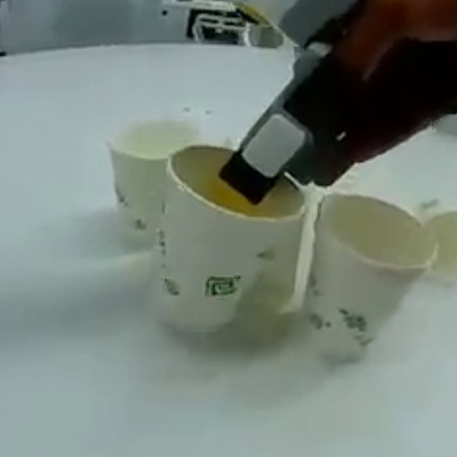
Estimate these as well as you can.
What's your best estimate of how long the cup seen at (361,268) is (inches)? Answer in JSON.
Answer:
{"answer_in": 4.1}
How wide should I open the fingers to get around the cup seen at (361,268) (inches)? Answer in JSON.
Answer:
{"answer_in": 2.4}
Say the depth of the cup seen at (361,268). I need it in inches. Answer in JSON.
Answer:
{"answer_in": 8.6}
